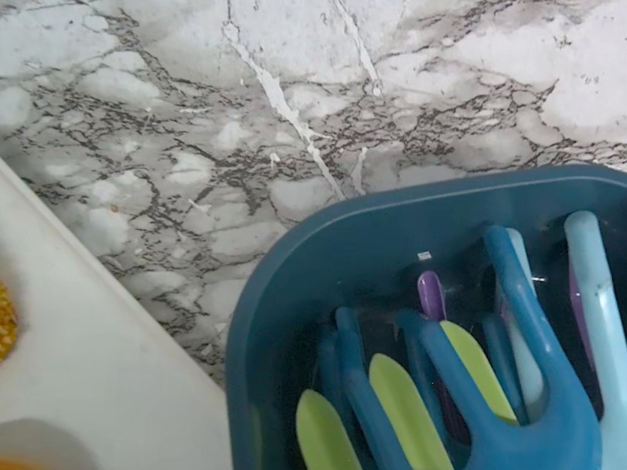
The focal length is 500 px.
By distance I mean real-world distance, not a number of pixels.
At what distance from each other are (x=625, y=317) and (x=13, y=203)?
242mm

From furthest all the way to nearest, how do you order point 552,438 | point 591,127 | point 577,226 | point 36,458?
point 591,127, point 36,458, point 577,226, point 552,438

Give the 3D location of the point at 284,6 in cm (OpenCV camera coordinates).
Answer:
(-1.0, -10.4, 27.2)

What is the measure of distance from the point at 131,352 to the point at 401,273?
10.9 centimetres

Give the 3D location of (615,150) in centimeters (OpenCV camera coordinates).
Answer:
(14.9, -4.0, 23.1)

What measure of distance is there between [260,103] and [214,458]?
148mm

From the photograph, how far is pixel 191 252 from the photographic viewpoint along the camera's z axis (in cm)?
22.7

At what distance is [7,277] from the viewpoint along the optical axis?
8.82 inches

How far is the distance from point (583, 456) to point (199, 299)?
15.6 centimetres

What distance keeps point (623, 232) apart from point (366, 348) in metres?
0.101

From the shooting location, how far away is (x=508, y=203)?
163mm

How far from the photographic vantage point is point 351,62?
0.847ft

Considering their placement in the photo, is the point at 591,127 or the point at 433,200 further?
the point at 591,127

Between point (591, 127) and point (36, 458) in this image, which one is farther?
point (591, 127)

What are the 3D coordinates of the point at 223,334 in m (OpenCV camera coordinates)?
(-0.034, 0.039, 0.213)

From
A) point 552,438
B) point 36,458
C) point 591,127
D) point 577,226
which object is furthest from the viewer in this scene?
point 591,127

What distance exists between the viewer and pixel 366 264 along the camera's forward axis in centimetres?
17.5

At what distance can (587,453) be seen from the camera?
0.433 ft

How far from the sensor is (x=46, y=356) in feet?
0.693

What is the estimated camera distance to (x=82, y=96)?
25.9 centimetres

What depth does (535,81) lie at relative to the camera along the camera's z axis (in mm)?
248

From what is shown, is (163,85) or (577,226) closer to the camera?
(577,226)

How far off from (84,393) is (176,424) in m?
0.036
